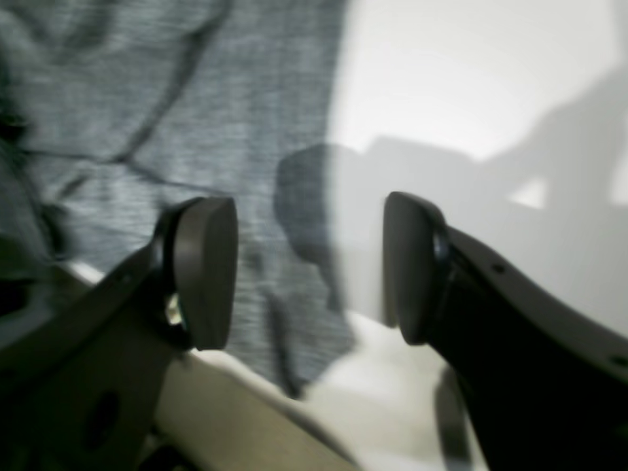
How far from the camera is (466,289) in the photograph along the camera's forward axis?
0.08 meters

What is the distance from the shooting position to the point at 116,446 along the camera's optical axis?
6.7cm

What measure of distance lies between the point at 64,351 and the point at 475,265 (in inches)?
2.99

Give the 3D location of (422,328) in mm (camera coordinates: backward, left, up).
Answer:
(-86, -26, -22)

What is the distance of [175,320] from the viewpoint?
0.08 meters

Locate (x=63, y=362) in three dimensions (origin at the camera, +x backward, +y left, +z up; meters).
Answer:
(-0.054, 0.039, -0.019)

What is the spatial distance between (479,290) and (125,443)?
76mm

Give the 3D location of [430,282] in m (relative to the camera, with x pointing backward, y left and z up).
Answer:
(-0.080, -0.026, -0.011)

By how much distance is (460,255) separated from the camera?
0.08m

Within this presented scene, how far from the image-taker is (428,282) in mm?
81

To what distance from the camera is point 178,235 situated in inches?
3.14

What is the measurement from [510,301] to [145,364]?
7.3cm

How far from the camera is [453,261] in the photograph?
3.15 inches

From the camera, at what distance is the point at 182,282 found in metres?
0.08

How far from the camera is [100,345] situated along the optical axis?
0.203 feet
